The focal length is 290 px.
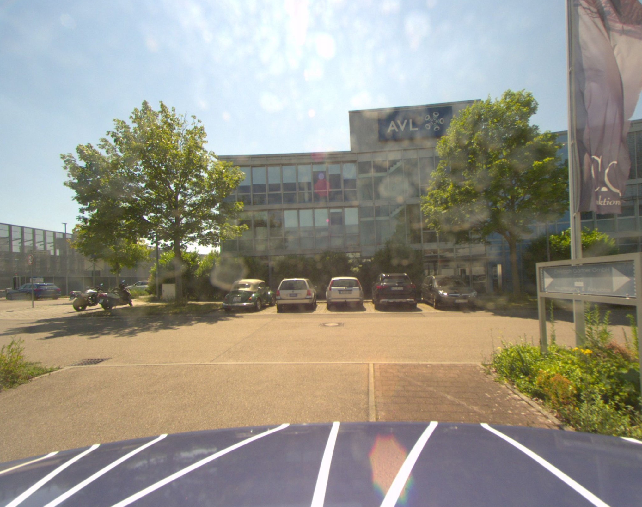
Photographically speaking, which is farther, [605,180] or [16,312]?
[16,312]

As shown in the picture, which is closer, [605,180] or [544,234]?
[605,180]

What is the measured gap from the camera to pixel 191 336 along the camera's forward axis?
27.9 ft

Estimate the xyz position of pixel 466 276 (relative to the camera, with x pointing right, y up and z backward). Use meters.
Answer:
(13.42, -2.16, -25.59)

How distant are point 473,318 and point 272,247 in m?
16.2

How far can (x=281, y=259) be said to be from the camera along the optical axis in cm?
2008

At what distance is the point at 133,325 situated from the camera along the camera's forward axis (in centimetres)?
1077

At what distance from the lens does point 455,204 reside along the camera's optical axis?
15110mm

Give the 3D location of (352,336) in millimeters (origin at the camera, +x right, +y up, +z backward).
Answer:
(903, -2362, -7977)

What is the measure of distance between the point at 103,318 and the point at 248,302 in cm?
579

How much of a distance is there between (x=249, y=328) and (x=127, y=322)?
549 centimetres

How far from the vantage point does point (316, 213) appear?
2327cm

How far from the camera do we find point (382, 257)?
18484 mm

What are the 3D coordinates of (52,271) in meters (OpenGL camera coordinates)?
(-37.32, -2.67, -42.39)

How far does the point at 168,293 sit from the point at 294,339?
13.6 meters

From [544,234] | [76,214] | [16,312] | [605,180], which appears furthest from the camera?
[544,234]

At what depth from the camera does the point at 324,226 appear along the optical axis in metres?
23.2

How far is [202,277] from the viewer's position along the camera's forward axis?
18.7 m

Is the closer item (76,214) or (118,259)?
(76,214)

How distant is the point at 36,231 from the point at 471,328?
53780 millimetres

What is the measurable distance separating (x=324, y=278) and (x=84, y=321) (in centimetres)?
1189

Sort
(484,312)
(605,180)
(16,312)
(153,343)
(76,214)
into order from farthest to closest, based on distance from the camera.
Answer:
(16,312), (76,214), (484,312), (153,343), (605,180)

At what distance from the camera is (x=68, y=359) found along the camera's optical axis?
636 cm
